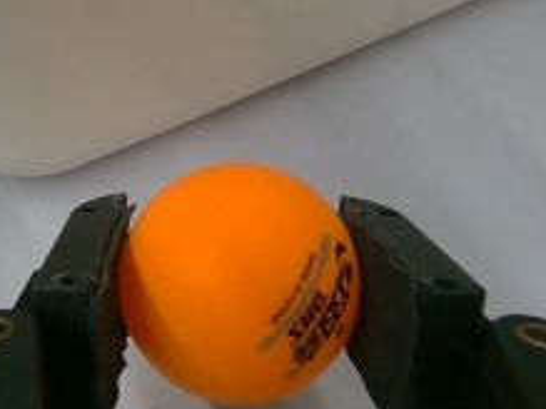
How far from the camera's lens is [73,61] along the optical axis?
12.2 centimetres

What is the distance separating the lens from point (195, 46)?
0.137m

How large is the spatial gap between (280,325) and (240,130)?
11.2 cm

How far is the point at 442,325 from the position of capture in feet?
0.233

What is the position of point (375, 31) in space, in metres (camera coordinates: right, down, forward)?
(0.030, -0.053, 0.171)

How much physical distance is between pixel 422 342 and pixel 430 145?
0.107 m

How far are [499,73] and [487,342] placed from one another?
13.5 cm

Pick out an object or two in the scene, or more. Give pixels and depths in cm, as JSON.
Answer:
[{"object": "white plastic bin", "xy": [150, 11], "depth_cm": 12.2}, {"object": "orange ping-pong ball", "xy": [233, 278], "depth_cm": 6.5}]

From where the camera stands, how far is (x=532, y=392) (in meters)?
0.060

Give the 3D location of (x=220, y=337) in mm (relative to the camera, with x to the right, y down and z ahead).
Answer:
(-6, 16, 65)

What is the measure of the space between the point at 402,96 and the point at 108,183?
9.6 cm

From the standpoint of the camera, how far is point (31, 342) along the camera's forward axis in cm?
5.7

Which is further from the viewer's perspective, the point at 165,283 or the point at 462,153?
the point at 462,153

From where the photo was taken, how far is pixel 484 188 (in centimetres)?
16.2

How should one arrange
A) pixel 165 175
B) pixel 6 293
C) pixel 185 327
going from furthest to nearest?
pixel 165 175
pixel 6 293
pixel 185 327

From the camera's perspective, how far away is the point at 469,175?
16.4 centimetres

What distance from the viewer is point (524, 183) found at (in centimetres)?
16.3

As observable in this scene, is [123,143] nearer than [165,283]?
No
